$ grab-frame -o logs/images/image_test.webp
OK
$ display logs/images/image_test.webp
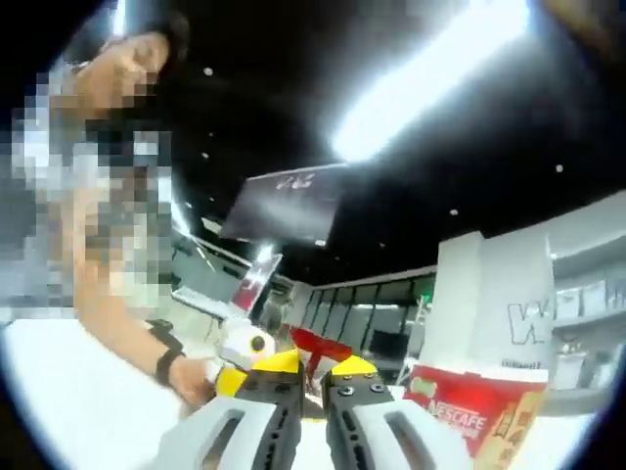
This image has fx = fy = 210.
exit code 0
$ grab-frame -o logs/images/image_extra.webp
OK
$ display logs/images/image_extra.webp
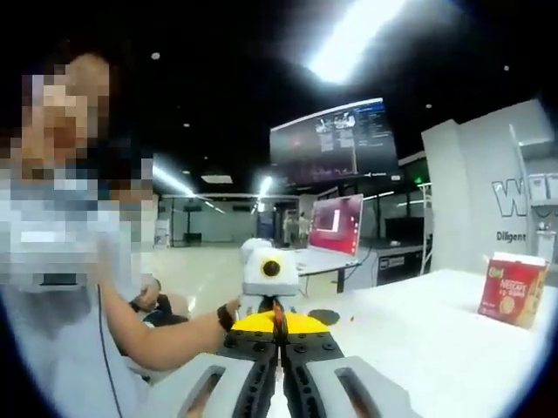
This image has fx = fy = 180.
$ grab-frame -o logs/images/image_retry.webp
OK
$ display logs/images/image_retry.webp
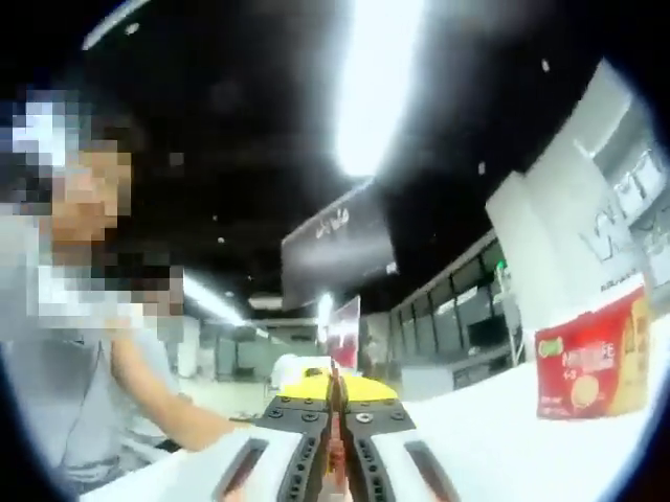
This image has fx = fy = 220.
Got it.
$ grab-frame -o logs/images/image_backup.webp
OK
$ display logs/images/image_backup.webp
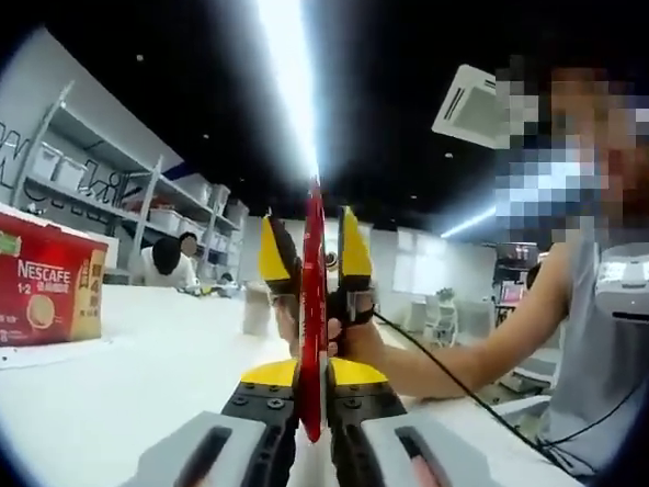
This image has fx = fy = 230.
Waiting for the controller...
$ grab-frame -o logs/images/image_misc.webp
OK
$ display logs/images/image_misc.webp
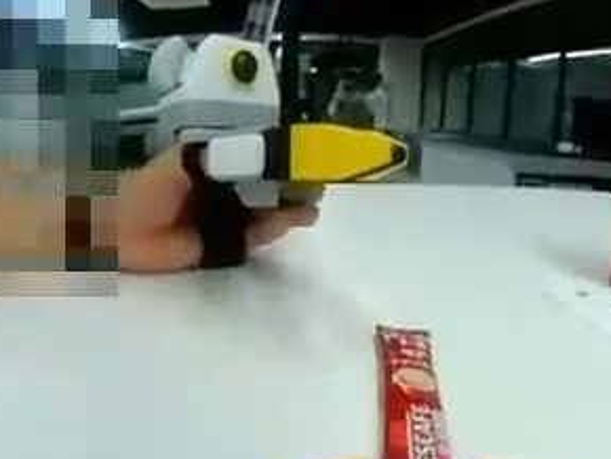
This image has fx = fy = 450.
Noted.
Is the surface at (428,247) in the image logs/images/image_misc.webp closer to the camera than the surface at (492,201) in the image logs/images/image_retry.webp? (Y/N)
Y
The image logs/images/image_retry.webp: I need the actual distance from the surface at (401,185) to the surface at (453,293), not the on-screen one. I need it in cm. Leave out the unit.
279
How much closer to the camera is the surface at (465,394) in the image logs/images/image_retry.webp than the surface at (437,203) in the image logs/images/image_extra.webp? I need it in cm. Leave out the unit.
136
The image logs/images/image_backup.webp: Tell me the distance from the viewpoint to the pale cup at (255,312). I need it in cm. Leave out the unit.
58
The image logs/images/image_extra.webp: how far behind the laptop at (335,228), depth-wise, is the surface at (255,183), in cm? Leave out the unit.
417
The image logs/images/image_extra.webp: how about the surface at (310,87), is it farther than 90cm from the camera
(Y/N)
Y
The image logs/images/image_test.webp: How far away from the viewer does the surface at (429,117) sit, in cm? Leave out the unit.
124
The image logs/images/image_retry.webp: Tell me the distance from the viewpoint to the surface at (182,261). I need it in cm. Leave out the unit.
318
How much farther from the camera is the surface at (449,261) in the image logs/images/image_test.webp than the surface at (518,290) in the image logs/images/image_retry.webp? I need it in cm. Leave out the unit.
45
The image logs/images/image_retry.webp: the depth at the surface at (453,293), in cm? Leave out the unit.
401
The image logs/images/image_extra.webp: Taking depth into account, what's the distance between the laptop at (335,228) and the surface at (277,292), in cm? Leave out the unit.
55
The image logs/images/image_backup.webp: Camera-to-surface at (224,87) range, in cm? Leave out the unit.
176
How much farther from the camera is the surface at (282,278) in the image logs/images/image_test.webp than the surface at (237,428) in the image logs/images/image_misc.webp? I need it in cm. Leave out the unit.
549
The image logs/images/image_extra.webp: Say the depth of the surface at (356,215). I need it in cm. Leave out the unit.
64
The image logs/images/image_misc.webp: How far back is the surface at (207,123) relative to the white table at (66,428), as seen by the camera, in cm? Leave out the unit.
13
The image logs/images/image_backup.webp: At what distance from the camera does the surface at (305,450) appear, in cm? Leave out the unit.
15
